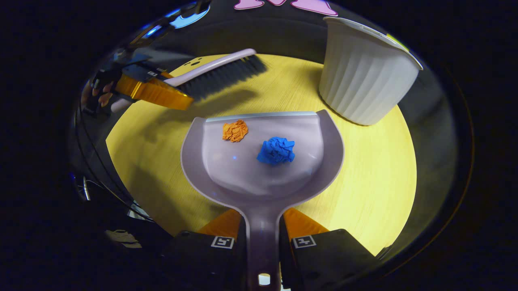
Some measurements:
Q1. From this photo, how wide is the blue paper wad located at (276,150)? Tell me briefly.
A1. I'd say 47 mm.

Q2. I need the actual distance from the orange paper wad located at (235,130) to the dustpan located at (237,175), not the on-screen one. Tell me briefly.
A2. ~75 mm

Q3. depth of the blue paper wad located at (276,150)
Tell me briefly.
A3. Roughly 169 mm.

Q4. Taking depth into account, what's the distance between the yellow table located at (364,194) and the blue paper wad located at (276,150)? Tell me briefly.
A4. 163 mm or so.

